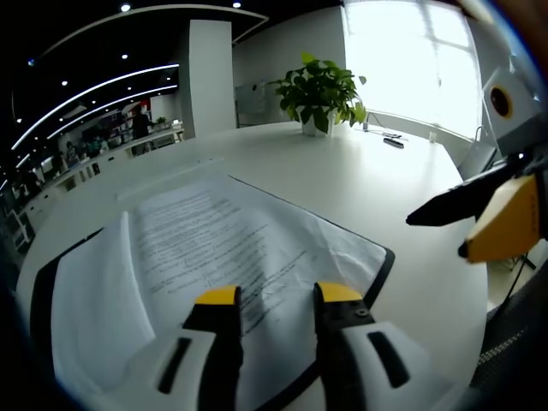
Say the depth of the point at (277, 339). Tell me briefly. 8.6cm, roughly.
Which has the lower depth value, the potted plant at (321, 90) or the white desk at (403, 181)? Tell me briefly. Should be the white desk.
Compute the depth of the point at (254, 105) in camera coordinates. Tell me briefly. It's about 294.8cm away.
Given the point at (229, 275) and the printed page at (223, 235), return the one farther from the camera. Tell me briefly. The printed page at (223, 235) is deeper.
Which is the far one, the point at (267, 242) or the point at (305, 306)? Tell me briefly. The point at (267, 242), by depth.
